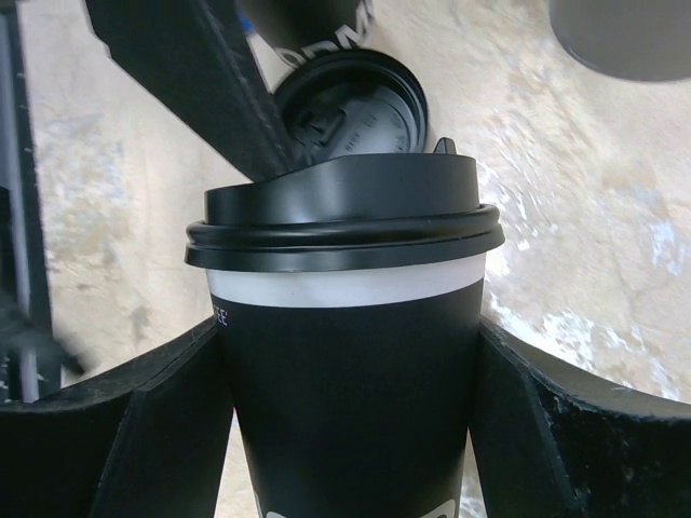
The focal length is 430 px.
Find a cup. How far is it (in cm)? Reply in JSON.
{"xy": [343, 263], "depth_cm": 8.3}
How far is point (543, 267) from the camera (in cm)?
19.8
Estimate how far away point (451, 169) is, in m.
0.10
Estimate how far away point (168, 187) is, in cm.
28.8
